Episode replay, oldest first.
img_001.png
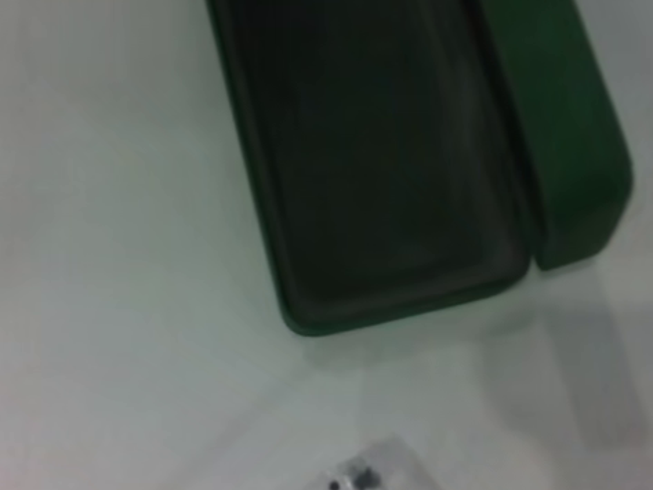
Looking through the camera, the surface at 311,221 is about 218 mm away.
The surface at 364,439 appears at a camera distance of 211 mm.
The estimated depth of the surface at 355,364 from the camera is 216 mm.
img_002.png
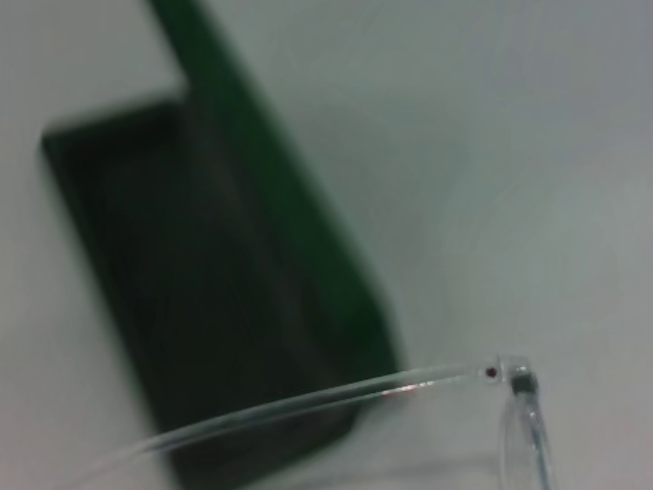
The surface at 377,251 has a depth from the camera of 326 mm.
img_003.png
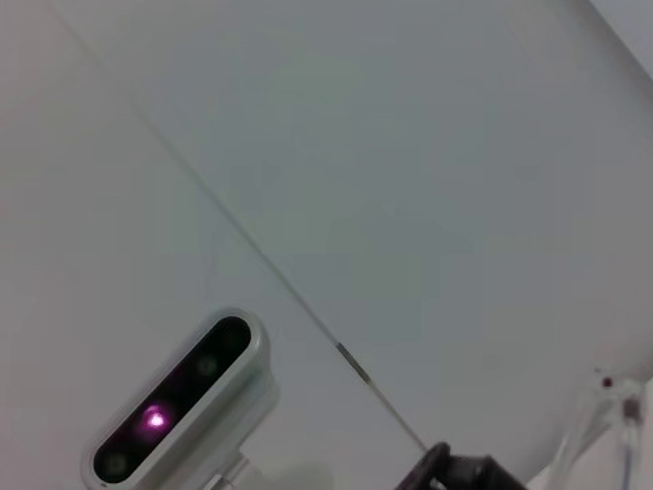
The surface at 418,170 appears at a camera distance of 689 mm.
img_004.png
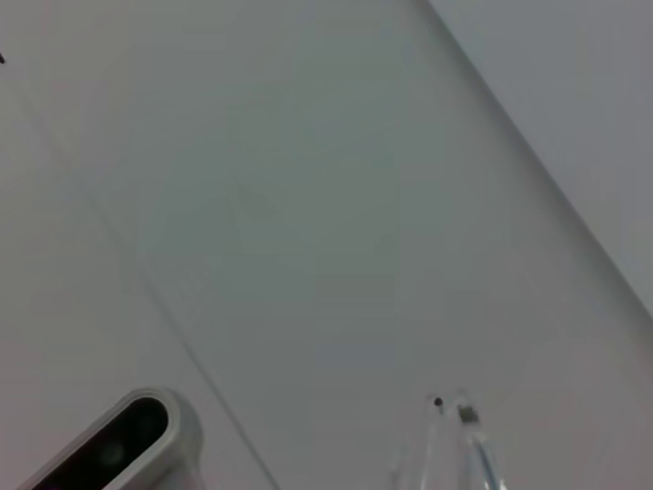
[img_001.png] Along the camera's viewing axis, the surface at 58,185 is 224 mm out.
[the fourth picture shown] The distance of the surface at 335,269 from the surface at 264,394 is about 109 mm.
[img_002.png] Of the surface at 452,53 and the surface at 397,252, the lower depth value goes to the surface at 397,252.
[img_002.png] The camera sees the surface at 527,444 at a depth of 292 mm.
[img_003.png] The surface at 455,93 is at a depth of 687 mm.
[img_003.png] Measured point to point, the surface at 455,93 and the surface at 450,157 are 53 mm apart.
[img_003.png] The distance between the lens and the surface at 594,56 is 687 mm.
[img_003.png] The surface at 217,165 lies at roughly 659 mm from the camera.
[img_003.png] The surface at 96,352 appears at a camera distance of 676 mm.
